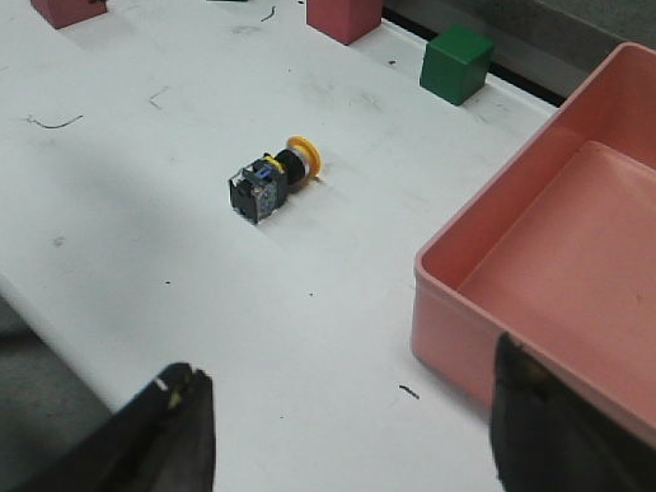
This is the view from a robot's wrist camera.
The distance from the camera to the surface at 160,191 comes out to 53 centimetres.
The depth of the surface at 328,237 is 51 centimetres.
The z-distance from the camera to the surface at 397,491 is 39 centimetres.
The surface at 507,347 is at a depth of 11 centimetres.
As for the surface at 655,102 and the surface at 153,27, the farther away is the surface at 153,27.
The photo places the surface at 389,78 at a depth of 64 centimetres.
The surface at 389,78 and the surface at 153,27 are 26 centimetres apart.
